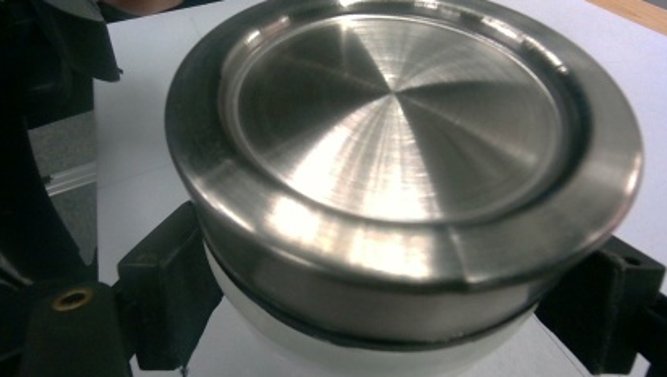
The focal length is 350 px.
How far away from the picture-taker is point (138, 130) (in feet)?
0.917

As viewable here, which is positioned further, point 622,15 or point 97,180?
point 622,15

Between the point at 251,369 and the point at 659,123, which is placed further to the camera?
the point at 659,123

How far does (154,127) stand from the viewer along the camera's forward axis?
0.280 metres

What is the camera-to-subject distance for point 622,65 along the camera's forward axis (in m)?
0.302

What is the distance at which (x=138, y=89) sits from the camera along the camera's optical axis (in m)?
0.314

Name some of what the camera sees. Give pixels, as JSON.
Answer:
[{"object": "lid", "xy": [397, 143]}]

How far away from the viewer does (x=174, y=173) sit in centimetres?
24.7

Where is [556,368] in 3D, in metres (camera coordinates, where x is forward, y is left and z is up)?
(0.157, -0.100, -0.081)

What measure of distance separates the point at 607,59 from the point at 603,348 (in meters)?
0.342

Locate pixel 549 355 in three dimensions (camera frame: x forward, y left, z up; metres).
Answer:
(0.160, -0.100, -0.077)

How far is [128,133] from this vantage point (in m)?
0.277

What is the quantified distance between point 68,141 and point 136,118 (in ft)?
4.500

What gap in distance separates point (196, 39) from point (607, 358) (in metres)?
0.404

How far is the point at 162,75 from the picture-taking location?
327 millimetres

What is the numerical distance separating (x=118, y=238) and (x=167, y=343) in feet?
0.602

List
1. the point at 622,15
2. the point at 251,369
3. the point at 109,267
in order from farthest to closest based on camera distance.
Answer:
the point at 622,15 → the point at 109,267 → the point at 251,369

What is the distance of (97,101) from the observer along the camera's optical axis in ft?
1.002
